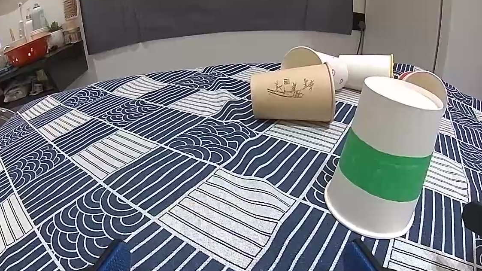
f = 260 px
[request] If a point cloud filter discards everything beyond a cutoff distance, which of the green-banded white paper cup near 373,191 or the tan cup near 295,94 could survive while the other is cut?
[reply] the green-banded white paper cup
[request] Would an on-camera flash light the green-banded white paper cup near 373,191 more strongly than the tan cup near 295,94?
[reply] yes
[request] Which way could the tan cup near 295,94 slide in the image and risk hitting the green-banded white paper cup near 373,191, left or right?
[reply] right
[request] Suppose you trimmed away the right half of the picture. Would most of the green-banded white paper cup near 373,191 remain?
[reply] no
